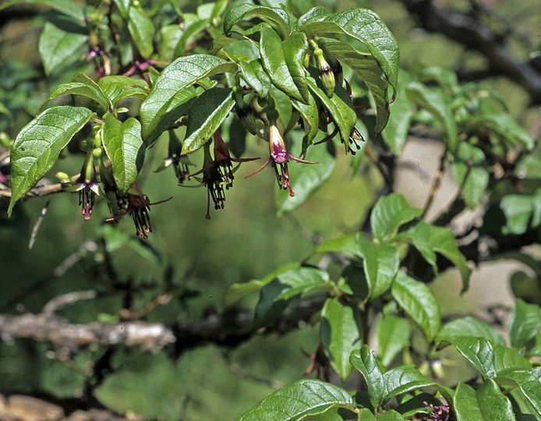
### Does the width of the tubular flower tube near column 218, row 172 exceed 4 centimetres? Answer yes or no.
no

### Roughly how long would you say the green flower bud near column 325, row 72 is? (Unit: centimeters) Roughly is fine. Reply in plain English.
close to 2 centimetres

